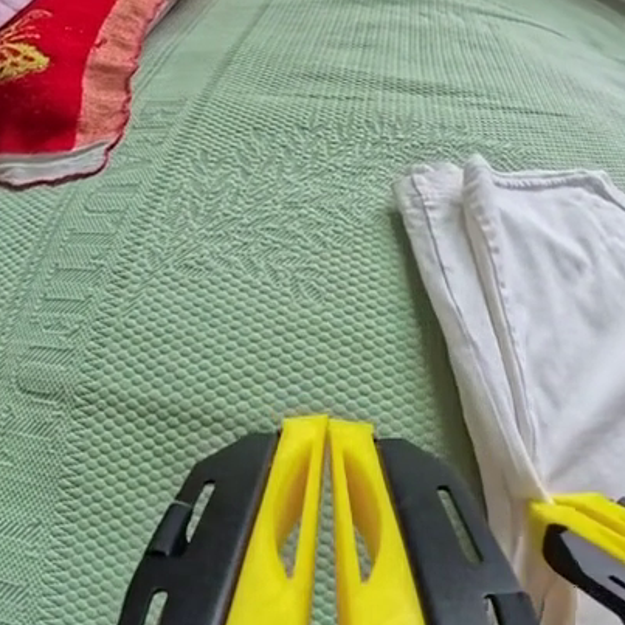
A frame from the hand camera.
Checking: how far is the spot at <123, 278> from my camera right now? ~11.5 inches
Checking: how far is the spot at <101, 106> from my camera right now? ~15.5 inches
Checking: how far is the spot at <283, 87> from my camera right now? ~16.9 inches
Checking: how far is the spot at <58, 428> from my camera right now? ~9.4 inches
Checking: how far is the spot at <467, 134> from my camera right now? ~15.4 inches
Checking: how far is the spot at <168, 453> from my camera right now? ~9.2 inches
